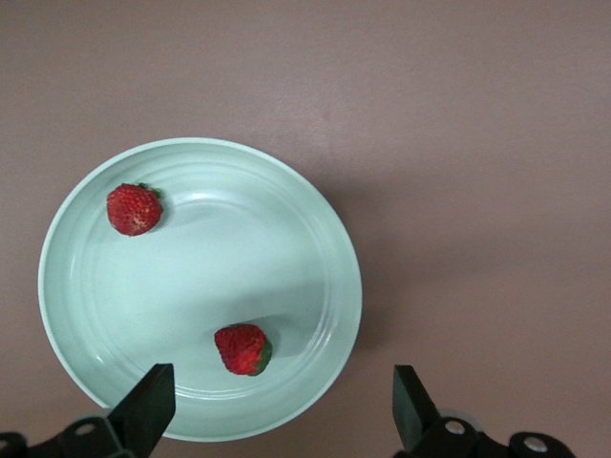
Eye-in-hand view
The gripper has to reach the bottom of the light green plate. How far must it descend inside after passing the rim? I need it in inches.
0.7
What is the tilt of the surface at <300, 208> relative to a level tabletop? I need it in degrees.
23
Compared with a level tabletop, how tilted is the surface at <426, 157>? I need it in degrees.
0
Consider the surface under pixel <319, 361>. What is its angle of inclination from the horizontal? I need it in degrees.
20
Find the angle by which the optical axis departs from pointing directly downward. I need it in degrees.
10
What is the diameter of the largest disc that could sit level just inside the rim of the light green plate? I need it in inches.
7.4
